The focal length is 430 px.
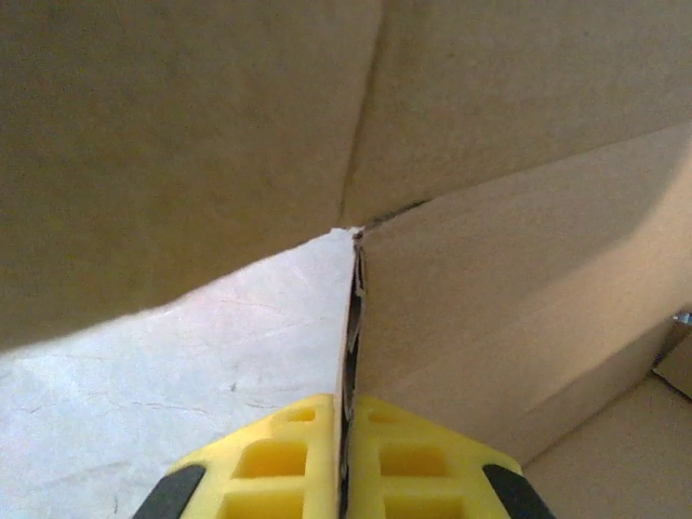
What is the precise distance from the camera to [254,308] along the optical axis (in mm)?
412

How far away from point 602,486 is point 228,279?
355 millimetres

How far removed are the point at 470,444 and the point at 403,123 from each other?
0.052 m

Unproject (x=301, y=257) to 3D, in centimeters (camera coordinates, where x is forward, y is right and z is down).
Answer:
(45.1, -4.1, -0.3)

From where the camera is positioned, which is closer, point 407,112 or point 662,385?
point 407,112

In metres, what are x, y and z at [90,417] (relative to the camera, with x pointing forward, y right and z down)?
(0.357, -0.212, 0.133)

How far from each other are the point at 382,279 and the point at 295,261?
377mm

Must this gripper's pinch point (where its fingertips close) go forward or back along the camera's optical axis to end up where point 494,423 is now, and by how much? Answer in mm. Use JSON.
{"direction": "forward", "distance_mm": 80}

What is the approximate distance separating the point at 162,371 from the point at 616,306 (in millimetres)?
351

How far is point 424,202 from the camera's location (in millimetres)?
69

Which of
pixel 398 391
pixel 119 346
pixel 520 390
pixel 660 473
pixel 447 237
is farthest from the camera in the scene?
pixel 119 346

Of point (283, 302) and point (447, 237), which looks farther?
point (283, 302)

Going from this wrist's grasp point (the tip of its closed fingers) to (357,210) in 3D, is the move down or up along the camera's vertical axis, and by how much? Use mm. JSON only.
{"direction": "up", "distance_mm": 43}

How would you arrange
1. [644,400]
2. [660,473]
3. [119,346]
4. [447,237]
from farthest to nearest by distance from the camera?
[119,346] > [644,400] > [660,473] > [447,237]

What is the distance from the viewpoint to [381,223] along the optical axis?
6.6 cm

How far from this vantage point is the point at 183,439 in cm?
33.0

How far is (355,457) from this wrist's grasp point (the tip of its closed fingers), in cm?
2.8

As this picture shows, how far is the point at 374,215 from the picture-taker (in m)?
0.065

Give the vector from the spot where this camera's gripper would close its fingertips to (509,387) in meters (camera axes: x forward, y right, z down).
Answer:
(0.063, 0.062, 0.012)

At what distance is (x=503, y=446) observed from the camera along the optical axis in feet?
0.662

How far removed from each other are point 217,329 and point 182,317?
0.149 ft

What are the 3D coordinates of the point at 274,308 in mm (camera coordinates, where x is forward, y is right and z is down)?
(408, -63, 46)

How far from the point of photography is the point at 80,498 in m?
0.310

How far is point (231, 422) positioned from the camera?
333 mm

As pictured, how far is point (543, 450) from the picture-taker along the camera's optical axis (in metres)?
0.256

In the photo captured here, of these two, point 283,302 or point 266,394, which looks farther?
point 283,302

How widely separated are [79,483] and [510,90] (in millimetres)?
391
